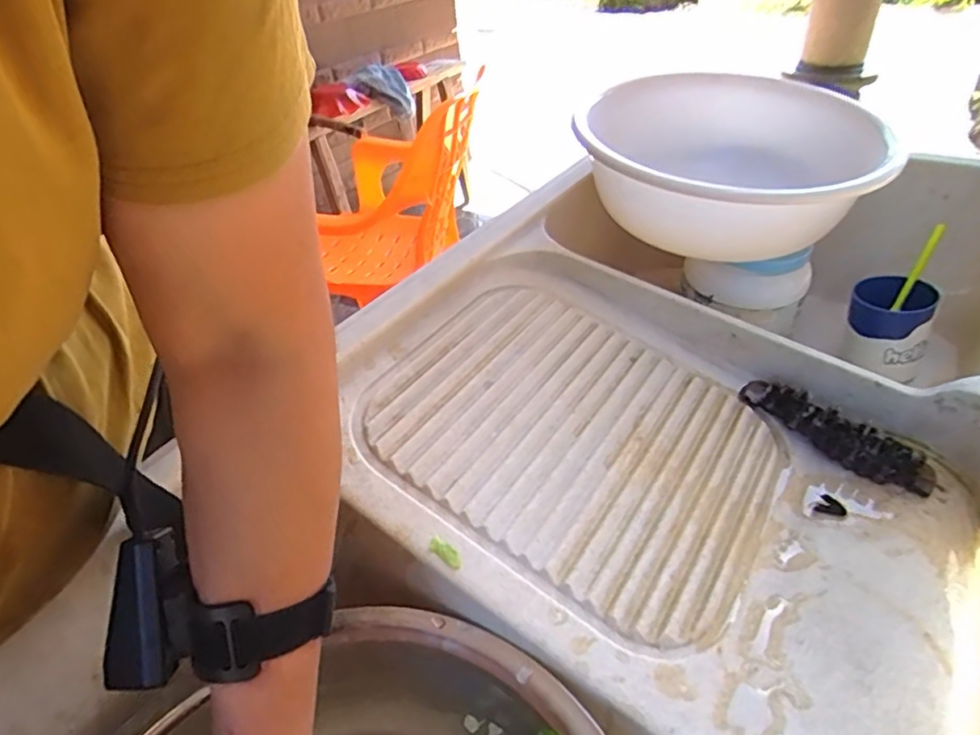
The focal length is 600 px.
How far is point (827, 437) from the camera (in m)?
0.48
